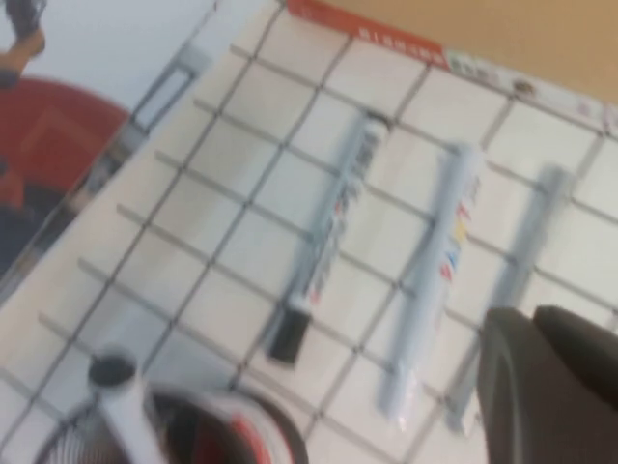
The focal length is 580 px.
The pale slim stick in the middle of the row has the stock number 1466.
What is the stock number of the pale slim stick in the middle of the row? Its stock number is 1466.
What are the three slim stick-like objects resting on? A pale surface with dark lines
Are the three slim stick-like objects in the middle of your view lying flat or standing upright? They are lying flat.
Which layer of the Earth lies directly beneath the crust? The mantle
Determine the distance from the grey pen located at (526,241) to the point at (444,304). Answer in m. Approx. 0.05 m.
What's the camera depth reading for the grey pen located at (526,241)? Answer in m. Approx. 0.29 m.
Is distance camera to the point at (42,347) smaller than 0.1 m? No.
Depth to the point at (432,65), please. Answer in m. Approx. 0.32 m.
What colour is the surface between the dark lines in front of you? Off-white
